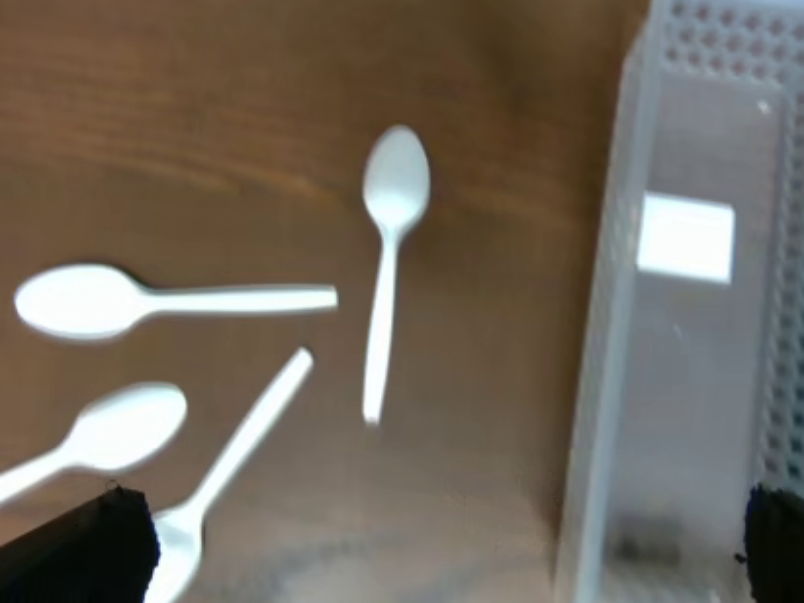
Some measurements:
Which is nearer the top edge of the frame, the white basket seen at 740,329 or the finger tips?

The white basket seen at 740,329 is closer to the top edge than the finger tips.

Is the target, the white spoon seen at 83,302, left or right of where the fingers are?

My answer: left.

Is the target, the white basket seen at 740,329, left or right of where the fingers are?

My answer: right.

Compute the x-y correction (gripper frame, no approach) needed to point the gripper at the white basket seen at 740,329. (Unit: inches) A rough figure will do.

The gripper should go 7 inches to the right and 4 inches down.

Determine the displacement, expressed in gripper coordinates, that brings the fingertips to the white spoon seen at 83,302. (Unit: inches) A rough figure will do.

Measured from the fingertips in the tool frame, the white spoon seen at 83,302 lies 8 inches to the left, 3 inches down and 10 inches forward.

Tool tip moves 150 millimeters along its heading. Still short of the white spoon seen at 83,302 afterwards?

yep

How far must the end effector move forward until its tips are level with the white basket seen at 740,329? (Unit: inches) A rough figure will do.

I'd say 10 inches.

